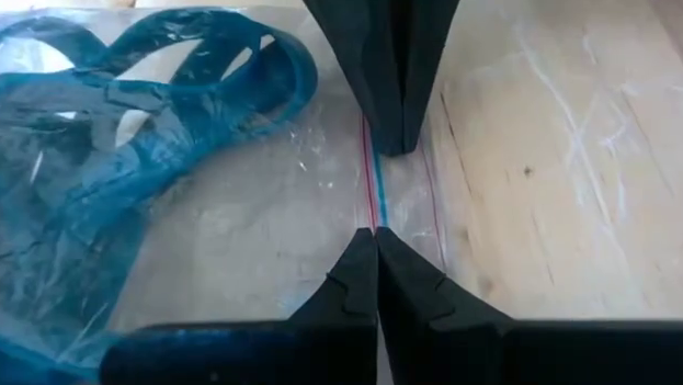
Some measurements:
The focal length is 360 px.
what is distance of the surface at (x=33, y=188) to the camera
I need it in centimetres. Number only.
11.6

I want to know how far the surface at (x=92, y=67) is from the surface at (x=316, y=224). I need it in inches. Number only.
4.2

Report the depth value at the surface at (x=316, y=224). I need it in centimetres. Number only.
11.7

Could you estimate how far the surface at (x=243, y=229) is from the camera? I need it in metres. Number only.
0.118

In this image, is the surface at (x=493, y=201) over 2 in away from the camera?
yes

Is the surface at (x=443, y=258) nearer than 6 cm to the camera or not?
no

